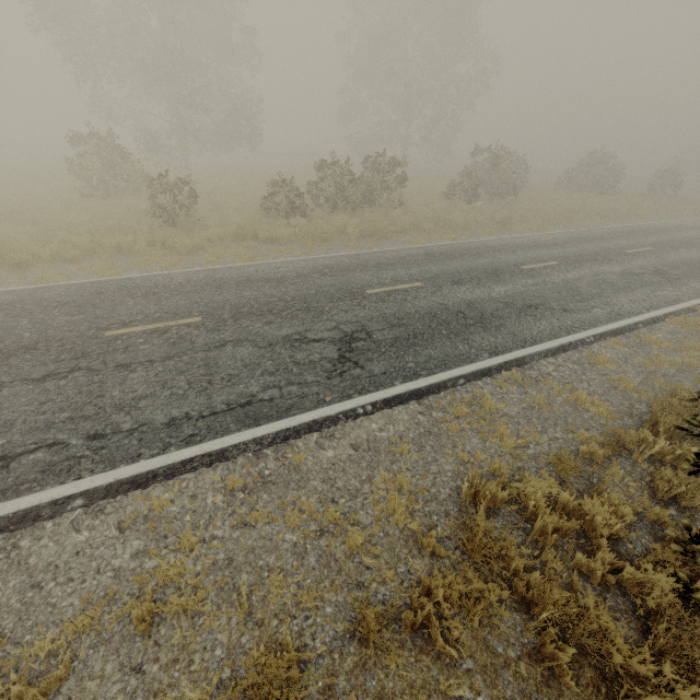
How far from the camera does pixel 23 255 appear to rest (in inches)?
399

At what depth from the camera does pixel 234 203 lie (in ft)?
59.2

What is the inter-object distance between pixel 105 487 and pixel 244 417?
1.82 m

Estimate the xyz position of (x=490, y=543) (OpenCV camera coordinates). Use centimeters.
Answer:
(147, 202, 367)

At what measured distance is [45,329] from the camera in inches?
271

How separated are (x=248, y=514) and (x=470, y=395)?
4058 millimetres

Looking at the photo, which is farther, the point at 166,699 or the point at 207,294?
the point at 207,294

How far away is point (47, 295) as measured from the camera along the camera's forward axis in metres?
8.30

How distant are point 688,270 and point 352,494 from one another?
48.9 feet

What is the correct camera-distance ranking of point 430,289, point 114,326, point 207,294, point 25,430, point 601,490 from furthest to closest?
1. point 430,289
2. point 207,294
3. point 114,326
4. point 25,430
5. point 601,490

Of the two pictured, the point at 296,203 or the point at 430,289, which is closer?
the point at 430,289

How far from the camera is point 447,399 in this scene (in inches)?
237

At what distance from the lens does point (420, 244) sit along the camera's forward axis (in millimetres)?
14203

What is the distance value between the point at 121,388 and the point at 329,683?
484cm

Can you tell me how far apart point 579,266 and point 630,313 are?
3470 mm

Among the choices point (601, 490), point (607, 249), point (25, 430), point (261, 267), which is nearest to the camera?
point (601, 490)

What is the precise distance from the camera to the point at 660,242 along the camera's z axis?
15.5 meters

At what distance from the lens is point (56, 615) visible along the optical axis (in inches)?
126

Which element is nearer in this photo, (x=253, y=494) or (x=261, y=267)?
(x=253, y=494)

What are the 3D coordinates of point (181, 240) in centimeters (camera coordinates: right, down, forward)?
(-568, -370, 1177)

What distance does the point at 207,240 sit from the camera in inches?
537

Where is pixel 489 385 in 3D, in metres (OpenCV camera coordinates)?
(2.56, 0.65, 6.43)
